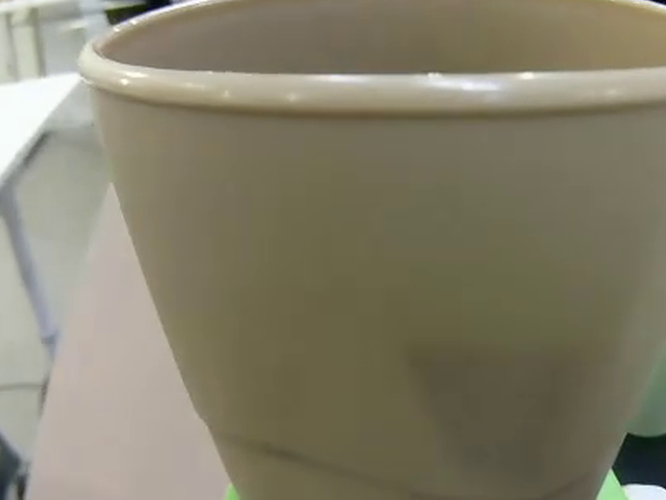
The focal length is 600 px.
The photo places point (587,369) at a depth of 6 cm.
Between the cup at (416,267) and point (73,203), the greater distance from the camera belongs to point (73,203).
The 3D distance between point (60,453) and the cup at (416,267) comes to 36 cm.
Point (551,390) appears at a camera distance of 6 cm.
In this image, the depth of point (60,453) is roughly 34 cm.
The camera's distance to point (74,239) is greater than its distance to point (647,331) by 225 cm.
